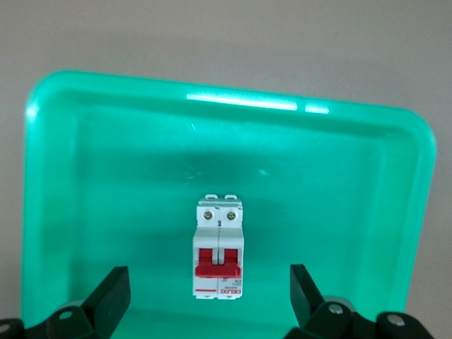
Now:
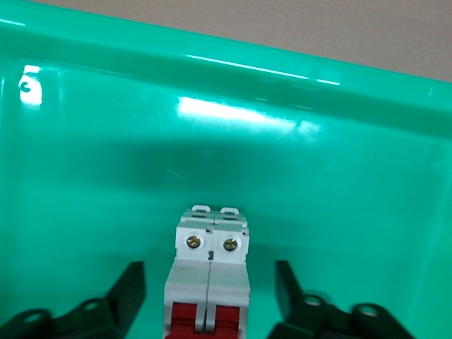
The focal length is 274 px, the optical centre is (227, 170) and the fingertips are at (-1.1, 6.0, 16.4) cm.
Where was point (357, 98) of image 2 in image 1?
[311, 117]
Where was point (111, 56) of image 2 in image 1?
[146, 101]
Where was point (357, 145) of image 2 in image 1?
[316, 147]
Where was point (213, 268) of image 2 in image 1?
[221, 230]
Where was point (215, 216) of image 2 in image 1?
[220, 200]
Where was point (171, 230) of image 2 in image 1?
[191, 213]
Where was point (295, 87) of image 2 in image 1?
[270, 112]
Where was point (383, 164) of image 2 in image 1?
[335, 159]
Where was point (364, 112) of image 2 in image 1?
[317, 125]
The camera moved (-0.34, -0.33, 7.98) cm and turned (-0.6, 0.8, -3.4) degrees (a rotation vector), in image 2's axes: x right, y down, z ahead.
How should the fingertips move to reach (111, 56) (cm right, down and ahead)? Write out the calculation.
In image 1: (146, 101)
Lens distortion: small
With the camera's turn undone = (146, 101) rotated by (0.6, -0.8, 3.4) degrees = (146, 93)
Shift in y = 93 - 56 = 37 px
Pixels from centre = 93 - 170 = -77 px
Depth = (focal length · move down - pixels from centre · move ahead) / shift = (274 · (-0.33) - (-77) · 7.98) / 37 = (-90.42 - (-614.46)) / 37 = 524.04 / 37 = 14.2 cm
Right of the camera = (x - centre x) · depth / focal length = (111 - 227) · 14.2 / 274 = -6.0 cm
Down from the camera = (y - centre y) · depth / focal length = (56 - 170) · 14.2 / 274 = -5.9 cm
From the fingertips = (right, down, depth) - fingertips = (-6.0, -5.9, 14.2) - (-1.1, 6.0, 16.4) = (-4.9, -11.9, -2.2) cm
Would closing now pinch that exact spot? no
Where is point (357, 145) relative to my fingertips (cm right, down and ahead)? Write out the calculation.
In image 1: (316, 147)
Lens distortion: small
With the camera's turn undone = (316, 147) rotated by (0.6, -0.8, 3.4) degrees = (313, 149)
Shift in x = 313 - 357 = -44 px
Pixels from centre = 313 - 227 = 86 px
Depth = (focal length · move right - pixels from centre · move ahead) / shift = (274 · (-0.34) - 86 · 7.98) / (-44) = (-93.16 - 686.28) / (-44) = -779.44 / (-44) = 17.7 cm
Right of the camera = (x - centre x) · depth / focal length = (357 - 227) · 17.7 / 274 = 8.4 cm
Down from the camera = (y - centre y) · depth / focal length = (145 - 170) · 17.7 / 274 = -1.6 cm
From the fingertips = (right, down, depth) - fingertips = (8.4, -1.6, 17.7) - (-1.1, 6.0, 16.4) = (9.5, -7.6, 1.3) cm
Would closing now pinch that exact spot? no
